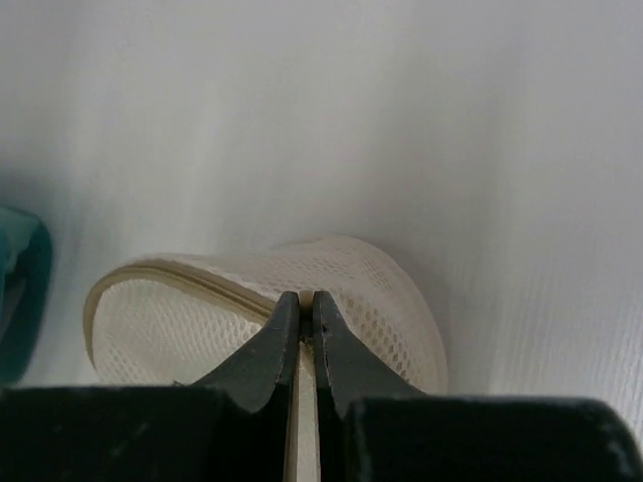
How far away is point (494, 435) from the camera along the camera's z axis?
0.03 metres

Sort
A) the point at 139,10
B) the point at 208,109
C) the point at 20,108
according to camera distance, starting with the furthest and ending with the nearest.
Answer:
the point at 20,108
the point at 139,10
the point at 208,109

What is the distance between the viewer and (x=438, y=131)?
0.30 metres

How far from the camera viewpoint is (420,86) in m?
0.31

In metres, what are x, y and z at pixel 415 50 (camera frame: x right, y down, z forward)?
(0.065, -0.132, 0.310)

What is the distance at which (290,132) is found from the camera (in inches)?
13.71

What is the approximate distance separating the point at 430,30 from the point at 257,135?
151 millimetres

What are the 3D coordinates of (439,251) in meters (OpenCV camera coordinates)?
(0.076, 0.007, 0.288)

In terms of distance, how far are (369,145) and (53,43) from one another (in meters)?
0.42

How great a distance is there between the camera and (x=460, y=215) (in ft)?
0.93

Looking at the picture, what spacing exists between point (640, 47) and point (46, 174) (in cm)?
53.4

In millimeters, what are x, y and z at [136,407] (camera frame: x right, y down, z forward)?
(-14, 12, 33)

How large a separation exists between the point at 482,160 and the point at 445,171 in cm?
2.3

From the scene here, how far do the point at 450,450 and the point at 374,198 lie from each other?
28.5 centimetres

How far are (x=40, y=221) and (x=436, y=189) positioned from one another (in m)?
0.41

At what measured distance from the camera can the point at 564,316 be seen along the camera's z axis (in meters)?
0.25

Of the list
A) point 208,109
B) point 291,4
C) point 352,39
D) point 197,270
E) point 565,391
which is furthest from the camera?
point 208,109

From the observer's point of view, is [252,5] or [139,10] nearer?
[252,5]

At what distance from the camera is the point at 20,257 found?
0.46 m

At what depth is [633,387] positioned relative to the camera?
23.5cm

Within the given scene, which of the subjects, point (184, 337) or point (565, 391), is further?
point (565, 391)

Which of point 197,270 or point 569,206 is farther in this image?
point 569,206

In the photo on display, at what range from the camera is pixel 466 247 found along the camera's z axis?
281mm
